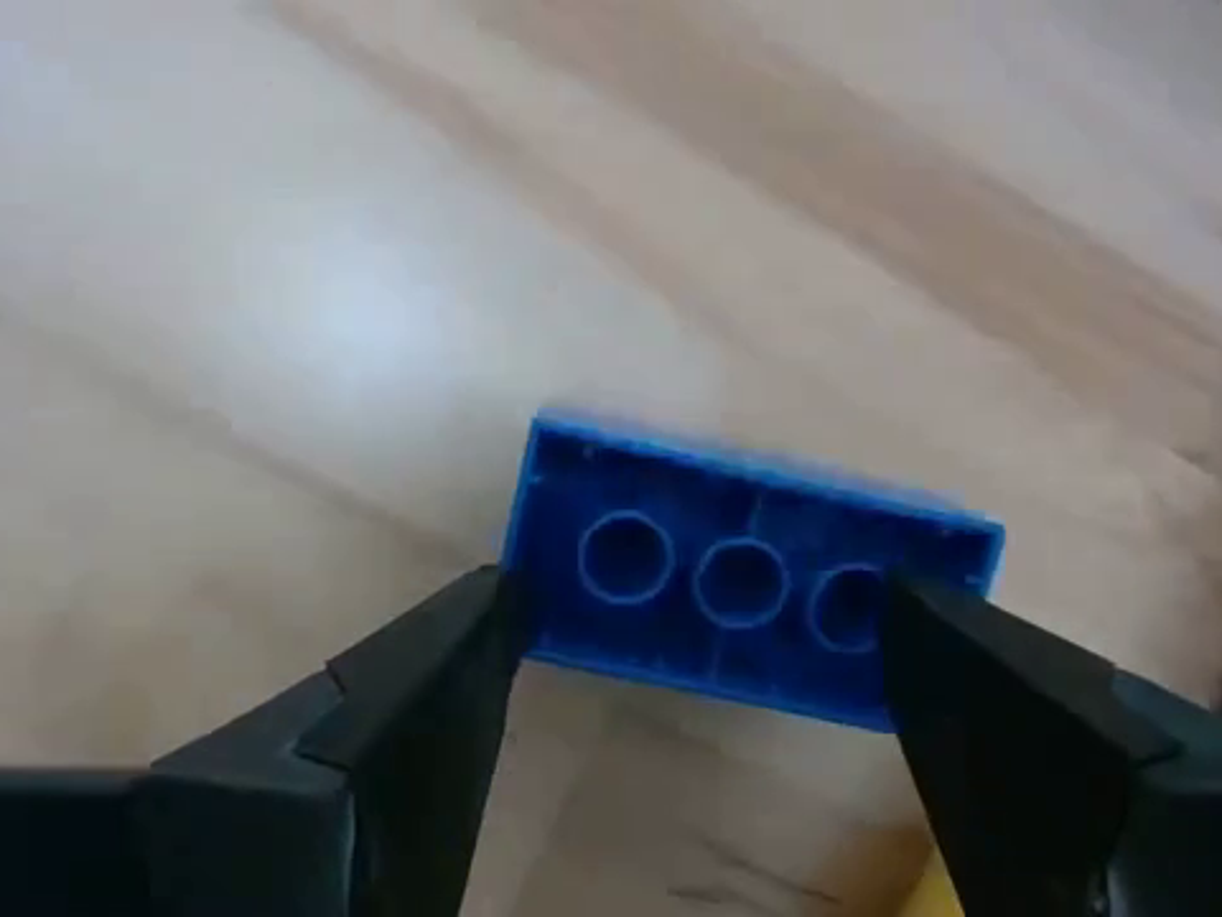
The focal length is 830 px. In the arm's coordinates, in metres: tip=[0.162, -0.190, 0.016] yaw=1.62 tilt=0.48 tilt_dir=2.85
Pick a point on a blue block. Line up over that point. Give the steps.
Blue block: pixel (752, 574)
Spot straight below the gripper: (689, 603)
Error right in the picture ≈ 0.007 m
Error up in the picture ≈ 0.004 m
Picture right, in the arm's axes = (cos(yaw), sin(yaw)) = (cos(1.62), sin(1.62)) = (-0.049, 0.999)
Picture up, in the arm's axes = (-sin(yaw), cos(yaw)) = (-0.999, -0.049)
Move = error right * picture right + error up * picture up = 0.007 * (-0.049, 0.999) + 0.004 * (-0.999, -0.049) = (-0.004, 0.007) m
New position = tip + move = (0.162, -0.190) + (-0.004, 0.007) = (0.158, -0.183) m
Length of the move = sqrt((-0.004)^2 + 0.007^2) = 0.008 m
Already lined up (within 0.02 m)? 0.008 < 0.02, so yes
